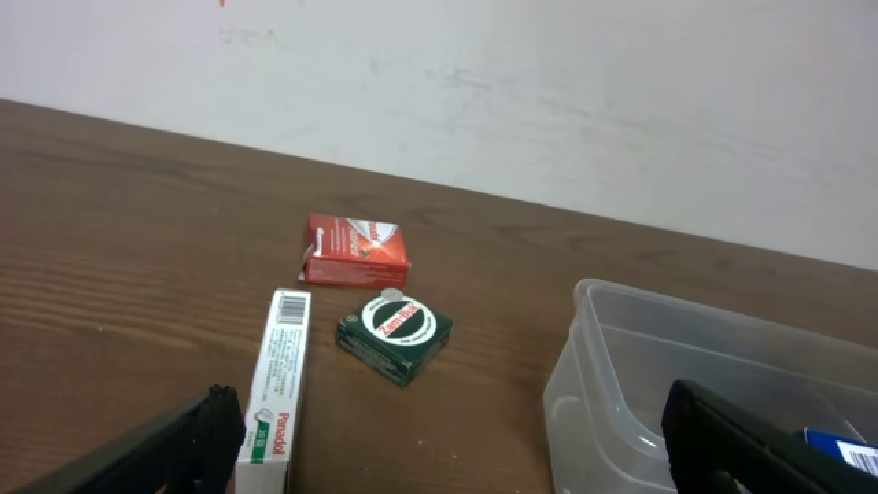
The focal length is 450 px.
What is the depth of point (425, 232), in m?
0.505
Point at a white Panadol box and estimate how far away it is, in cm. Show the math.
Pixel: (276, 390)
Opposite edges: (251, 388), (299, 397)
Span in the image = √((299 − 251)² + (397 − 388)²) = 49 px
True span ≈ 2.5 cm
Distance = focal length × true span / span in the image = 450 × 2.5 / 49 = 23.0 cm
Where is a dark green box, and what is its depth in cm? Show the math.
Pixel: (394, 334)
Opposite edges: (360, 309), (431, 356)
Span in the image = √((431 − 360)² + (356 − 309)²) = 85 px
True span ≈ 6.3 cm
Distance = focal length × true span / span in the image = 450 × 6.3 / 85 = 33.4 cm
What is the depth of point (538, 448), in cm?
29.9
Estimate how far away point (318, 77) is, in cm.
53.8
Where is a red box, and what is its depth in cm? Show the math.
Pixel: (354, 255)
Opposite edges: (304, 247), (406, 257)
Span in the image = √((406 − 304)² + (257 − 247)²) = 102 px
True span ≈ 8.8 cm
Distance = focal length × true span / span in the image = 450 × 8.8 / 102 = 38.8 cm
